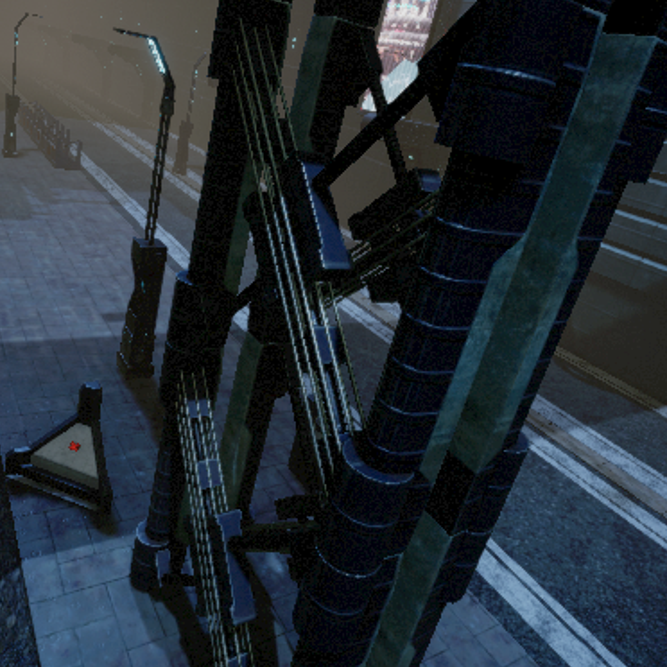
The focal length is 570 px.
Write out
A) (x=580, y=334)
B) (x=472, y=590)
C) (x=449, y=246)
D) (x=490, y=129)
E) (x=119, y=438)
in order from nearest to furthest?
(x=490, y=129), (x=449, y=246), (x=472, y=590), (x=119, y=438), (x=580, y=334)

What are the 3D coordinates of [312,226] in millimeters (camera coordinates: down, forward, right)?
(-672, 3519, -142)

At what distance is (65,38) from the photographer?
60238mm

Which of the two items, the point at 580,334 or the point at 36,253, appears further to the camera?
the point at 580,334

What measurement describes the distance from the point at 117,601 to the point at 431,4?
20733 millimetres

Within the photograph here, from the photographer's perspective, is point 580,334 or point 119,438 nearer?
point 119,438

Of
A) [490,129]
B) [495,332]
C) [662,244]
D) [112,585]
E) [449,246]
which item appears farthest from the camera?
[662,244]

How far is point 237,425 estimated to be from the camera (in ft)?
20.0

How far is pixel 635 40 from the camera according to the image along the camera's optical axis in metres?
2.78

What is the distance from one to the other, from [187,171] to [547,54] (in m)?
27.8

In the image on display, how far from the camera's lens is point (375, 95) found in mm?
4544

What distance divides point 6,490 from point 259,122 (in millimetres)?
6051

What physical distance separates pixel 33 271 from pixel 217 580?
10.7 metres

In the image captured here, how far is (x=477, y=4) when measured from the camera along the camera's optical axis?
7.76 feet

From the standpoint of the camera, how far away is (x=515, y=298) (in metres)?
3.37

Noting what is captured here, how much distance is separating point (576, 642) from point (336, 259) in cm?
649

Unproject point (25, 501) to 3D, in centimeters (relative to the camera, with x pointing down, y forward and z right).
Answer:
(209, 698, -388)

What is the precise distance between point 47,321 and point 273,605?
24.3 feet

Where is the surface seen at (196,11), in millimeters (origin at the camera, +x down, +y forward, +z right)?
(-21026, 35138, -8979)

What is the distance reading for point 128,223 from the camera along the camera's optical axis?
18.0 meters

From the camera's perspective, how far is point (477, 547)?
409 centimetres

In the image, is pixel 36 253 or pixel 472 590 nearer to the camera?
pixel 472 590

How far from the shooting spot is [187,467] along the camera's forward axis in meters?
5.21
